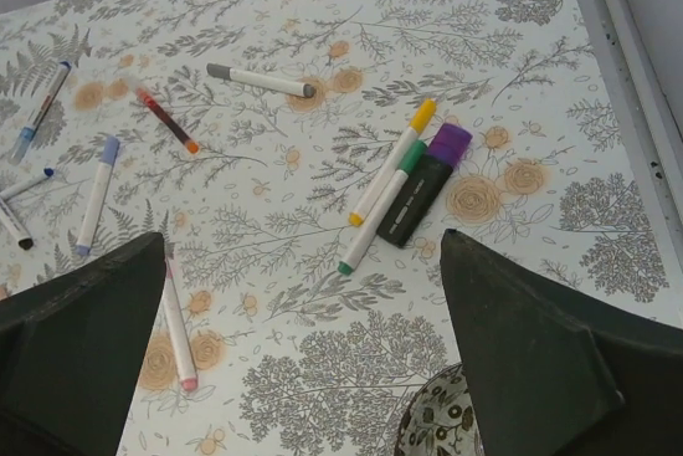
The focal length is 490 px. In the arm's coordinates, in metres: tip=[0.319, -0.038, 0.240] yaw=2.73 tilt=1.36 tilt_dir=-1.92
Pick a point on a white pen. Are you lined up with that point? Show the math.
White pen: at (112, 143)
Spot straight below the gripper: (400, 350)
Error right in the picture ≈ -0.275 m
Error up in the picture ≈ 0.213 m
Picture right, in the arm's axes = (cos(yaw), sin(yaw)) = (cos(2.73), sin(2.73)) = (-0.916, 0.400)
Picture up, in the arm's axes = (-sin(yaw), cos(yaw)) = (-0.400, -0.916)
Move = error right × picture right + error up × picture up = -0.275 × (-0.916, 0.400) + 0.213 × (-0.400, -0.916) = (0.167, -0.305) m
New position = tip + move = (0.319, -0.038) + (0.167, -0.305) = (0.486, -0.343) m
Distance to move = √(0.167² + (-0.305)²) = 0.348 m
Lined up (within 0.02 m)? 0.348 ≥ 0.02, so no
